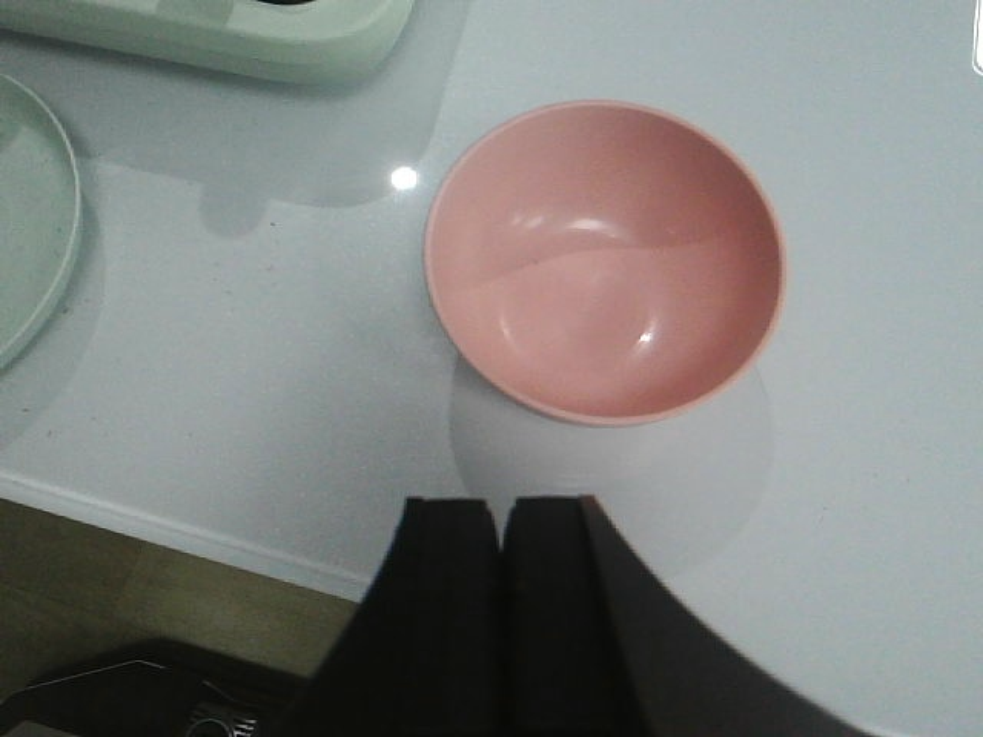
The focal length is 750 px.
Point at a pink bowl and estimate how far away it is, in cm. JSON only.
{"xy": [605, 272], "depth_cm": 33.3}
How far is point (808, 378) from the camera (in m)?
0.329
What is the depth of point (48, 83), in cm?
37.4
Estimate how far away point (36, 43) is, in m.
0.380
